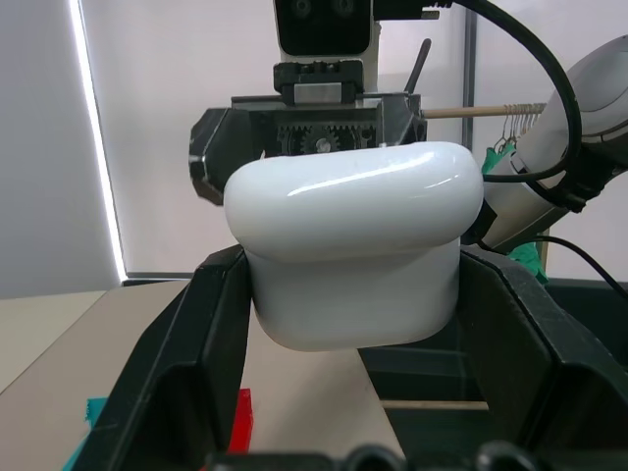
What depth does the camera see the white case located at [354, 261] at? ~3.4 in
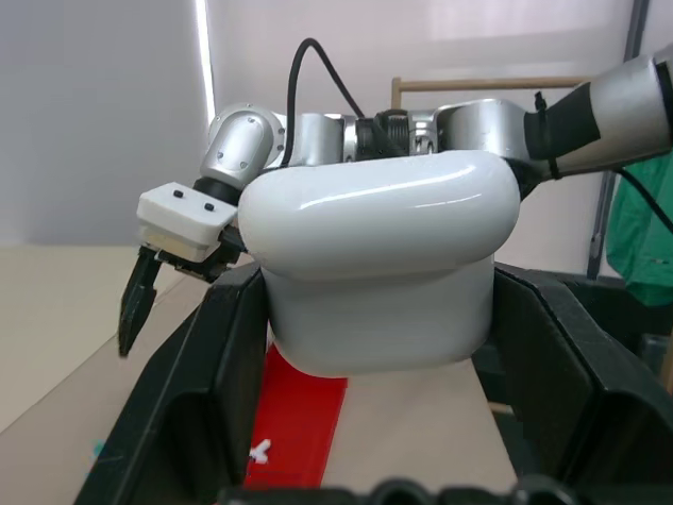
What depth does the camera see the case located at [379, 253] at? ~3.0 in
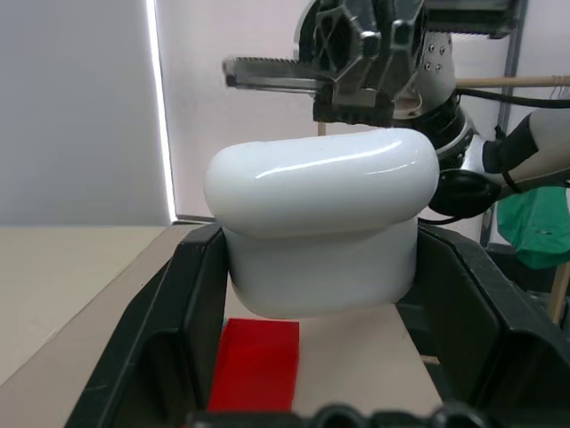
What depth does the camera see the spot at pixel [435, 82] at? ~10.0 in
